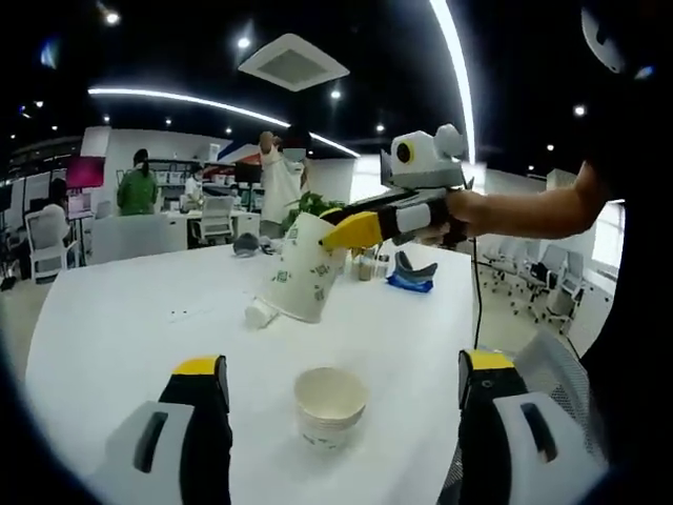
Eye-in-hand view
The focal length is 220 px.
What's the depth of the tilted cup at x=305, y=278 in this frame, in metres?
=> Somewhere near 0.176 m.
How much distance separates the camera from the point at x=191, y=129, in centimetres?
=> It's about 385.1 cm away.
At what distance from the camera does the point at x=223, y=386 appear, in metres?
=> About 0.078 m.
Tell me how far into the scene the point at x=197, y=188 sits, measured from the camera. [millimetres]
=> It's roughly 3251 mm from the lens.
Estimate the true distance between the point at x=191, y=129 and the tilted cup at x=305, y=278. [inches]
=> Straight line: 234.0 in.
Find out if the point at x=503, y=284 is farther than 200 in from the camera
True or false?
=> false
